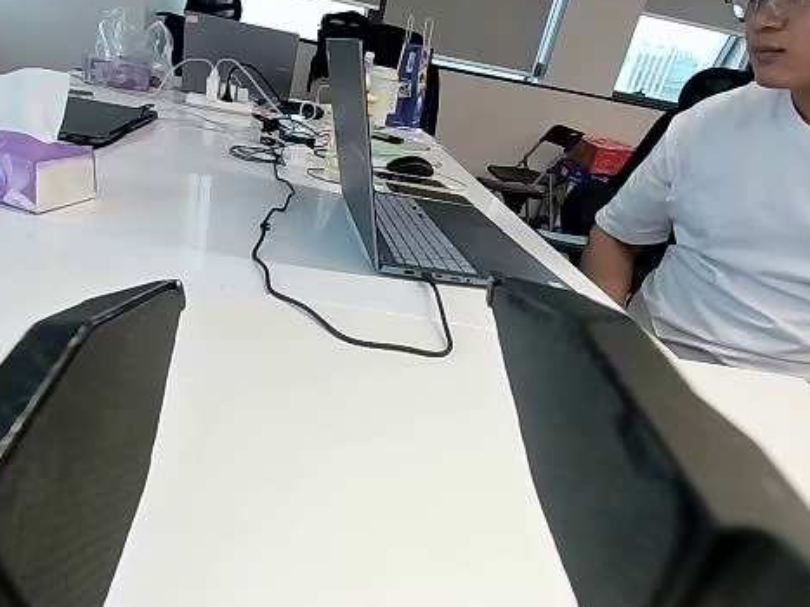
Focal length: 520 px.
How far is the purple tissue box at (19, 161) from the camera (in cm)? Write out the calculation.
Actual size ≈ 7.9 cm
Edge pixels: (11, 205), (25, 136)
Size in the image = √((25 − 11)² + (205 − 136)²) = 70 px
Distance from the camera = focal length × actual size ÷ size in the image = 520 × 7.9 ÷ 70 = 58.7 cm
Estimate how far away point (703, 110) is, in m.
0.834
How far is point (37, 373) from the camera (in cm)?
6.2
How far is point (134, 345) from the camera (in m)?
0.080
